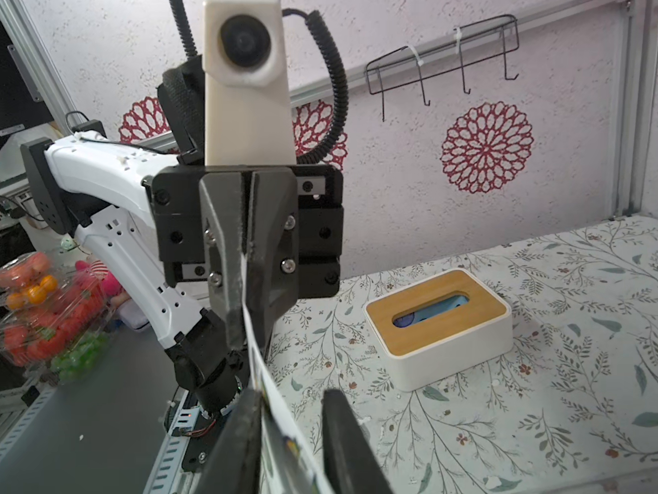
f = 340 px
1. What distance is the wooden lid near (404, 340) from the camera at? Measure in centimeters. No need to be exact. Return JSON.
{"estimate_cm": 46}
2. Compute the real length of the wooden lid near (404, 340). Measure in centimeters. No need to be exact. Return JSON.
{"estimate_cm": 17}
